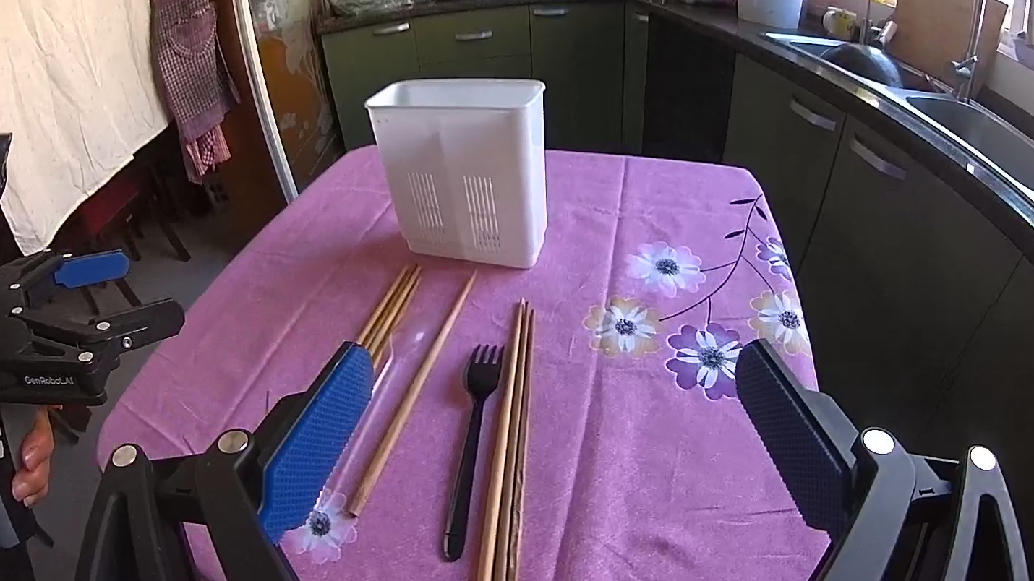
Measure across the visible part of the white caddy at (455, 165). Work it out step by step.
True size ≈ 16.5 cm
Opposite edges: (454, 79), (458, 259)
Apparent size = √((458 − 454)² + (259 − 79)²) = 180 px
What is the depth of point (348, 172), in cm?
58.1
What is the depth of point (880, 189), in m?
0.563
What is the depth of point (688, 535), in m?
0.203
